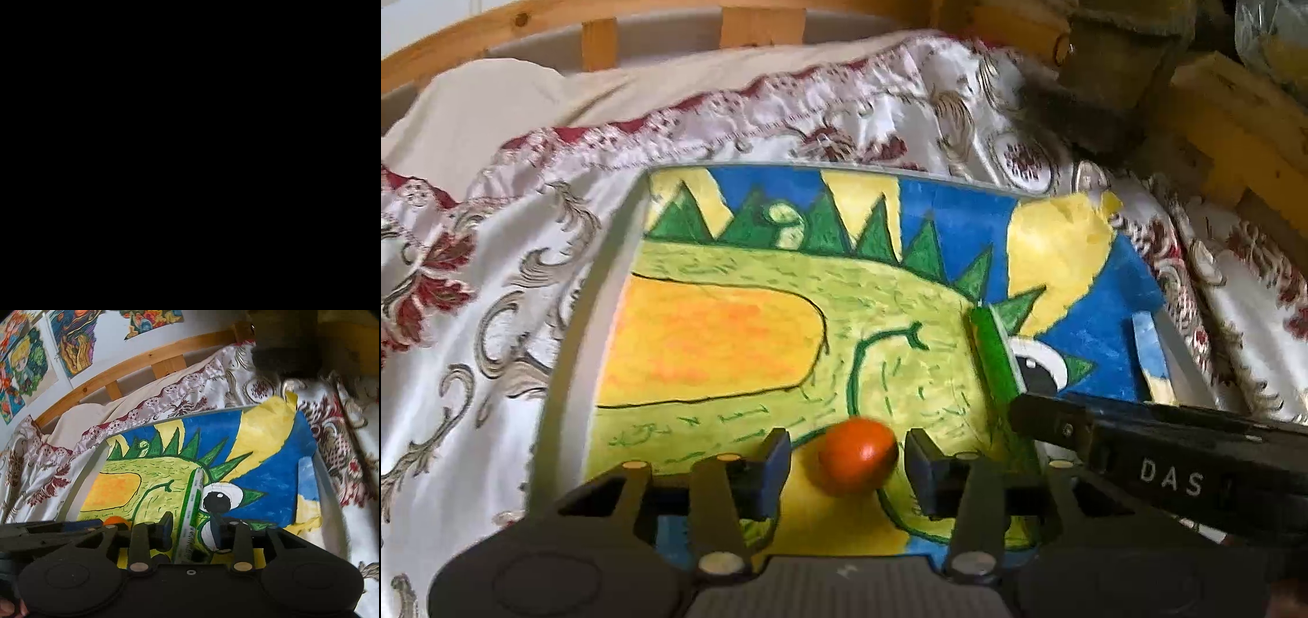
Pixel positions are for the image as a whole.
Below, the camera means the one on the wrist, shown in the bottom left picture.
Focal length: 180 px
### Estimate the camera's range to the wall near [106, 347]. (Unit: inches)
It's 19.6 inches away.

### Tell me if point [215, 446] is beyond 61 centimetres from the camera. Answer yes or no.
No

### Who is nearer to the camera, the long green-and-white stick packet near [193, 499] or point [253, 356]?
the long green-and-white stick packet near [193, 499]

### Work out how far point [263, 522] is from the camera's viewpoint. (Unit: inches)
It's 6.2 inches away.

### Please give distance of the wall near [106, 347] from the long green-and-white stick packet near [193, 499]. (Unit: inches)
Straight line: 26.8 inches.

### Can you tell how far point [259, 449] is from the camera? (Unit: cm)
Somewhere near 22.3 centimetres.

